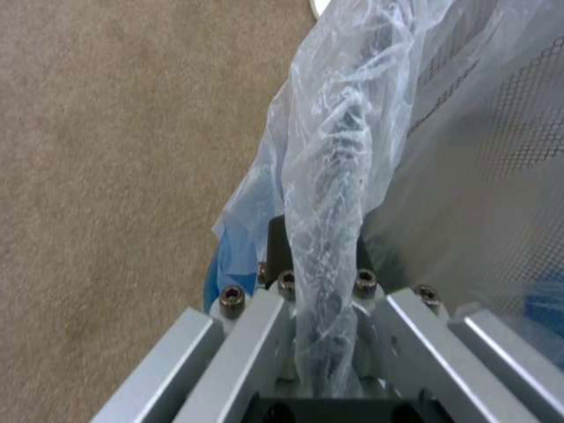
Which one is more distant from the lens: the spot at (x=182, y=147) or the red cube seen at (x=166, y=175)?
Red cube not found.

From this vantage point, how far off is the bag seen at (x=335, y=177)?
10.1 cm.

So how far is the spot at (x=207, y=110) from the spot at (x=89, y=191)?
18.8 cm.

